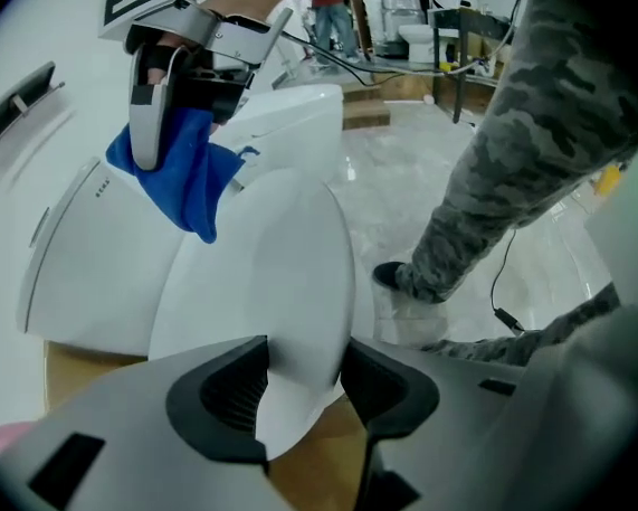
Depth estimate for pixel <413, 224>, please. [centimeters] Return JSON.
=> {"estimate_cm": 70.5}
Which one is more in the foreground, pixel <419, 272> or pixel <152, 238>? Return JSON.
=> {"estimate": "pixel <152, 238>"}
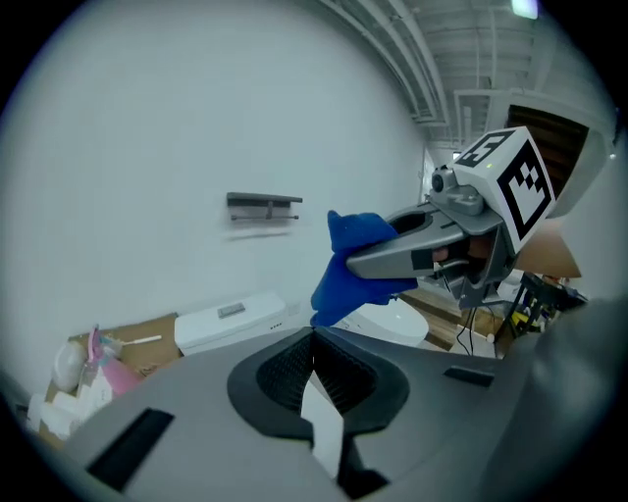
Depth estimate for pixel <383, 279>, please. [centimeters] Return JSON.
=> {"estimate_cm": 12.9}
Which one is more in the foreground, pixel <197, 276> or pixel <374, 259>? Return JSON.
=> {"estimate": "pixel <374, 259>"}
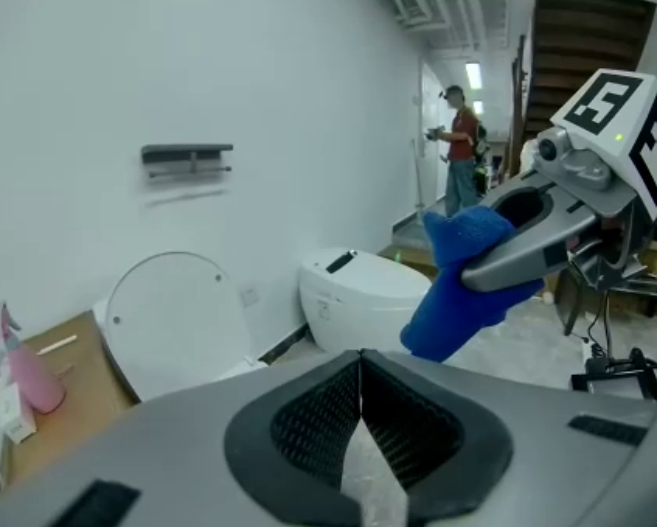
Depth estimate for pixel <359, 159>, please. [centimeters] Return JSON.
=> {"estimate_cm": 158.9}
Which one is more in the foreground, pixel <479, 112> or pixel <370, 308>? Return JSON.
=> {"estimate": "pixel <370, 308>"}
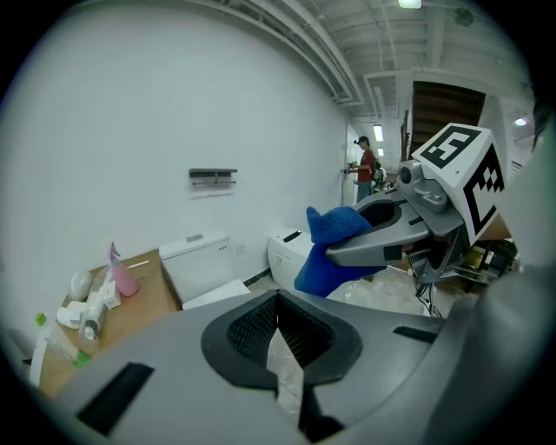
Depth estimate for pixel <228, 129>, please. [centimeters] Return JSON.
=> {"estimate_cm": 77.2}
Which one is more in the foreground, pixel <252, 148> or pixel <298, 121>? Return JSON.
=> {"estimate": "pixel <252, 148>"}
